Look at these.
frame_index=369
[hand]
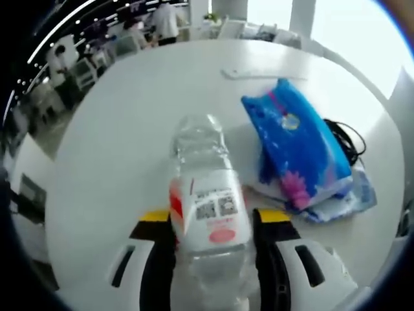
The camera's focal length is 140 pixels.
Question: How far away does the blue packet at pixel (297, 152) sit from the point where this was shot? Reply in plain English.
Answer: It's roughly 105 mm from the lens.

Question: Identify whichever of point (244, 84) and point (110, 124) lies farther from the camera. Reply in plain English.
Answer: Point (244, 84) is farther.

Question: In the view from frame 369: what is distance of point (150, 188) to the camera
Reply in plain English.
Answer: That's 134 mm.

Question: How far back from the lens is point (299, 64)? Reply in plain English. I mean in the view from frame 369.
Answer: Somewhere near 415 mm.

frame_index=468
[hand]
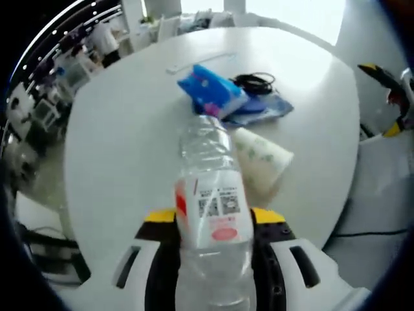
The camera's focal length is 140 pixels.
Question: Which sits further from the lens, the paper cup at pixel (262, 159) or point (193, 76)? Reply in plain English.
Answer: Point (193, 76), I'd say.

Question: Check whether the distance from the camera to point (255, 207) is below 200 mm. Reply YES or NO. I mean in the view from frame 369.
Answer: YES

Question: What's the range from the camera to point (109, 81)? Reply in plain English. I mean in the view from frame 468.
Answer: About 419 mm.

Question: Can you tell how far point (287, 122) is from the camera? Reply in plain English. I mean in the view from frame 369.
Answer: Around 116 mm.

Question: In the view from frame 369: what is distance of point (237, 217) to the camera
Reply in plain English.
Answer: About 72 mm.

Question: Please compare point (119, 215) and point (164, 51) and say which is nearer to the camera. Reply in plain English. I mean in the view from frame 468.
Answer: Point (119, 215) is the nearer one.

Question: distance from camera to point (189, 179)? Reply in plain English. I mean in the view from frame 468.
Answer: 86 mm from the camera.

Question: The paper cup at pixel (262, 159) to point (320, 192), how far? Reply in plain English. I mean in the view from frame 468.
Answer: About 150 mm apart.

